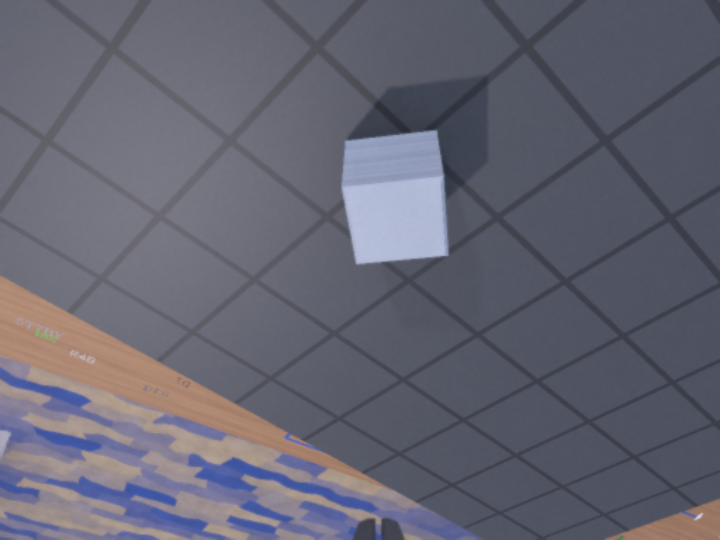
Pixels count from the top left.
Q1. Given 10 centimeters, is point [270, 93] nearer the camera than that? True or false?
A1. false

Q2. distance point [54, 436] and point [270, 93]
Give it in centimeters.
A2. 178 centimeters

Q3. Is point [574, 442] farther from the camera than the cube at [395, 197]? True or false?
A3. true

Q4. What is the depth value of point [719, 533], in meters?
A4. 0.37 meters

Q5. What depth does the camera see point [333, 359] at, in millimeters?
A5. 269 millimeters

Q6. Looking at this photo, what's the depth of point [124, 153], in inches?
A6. 8 inches

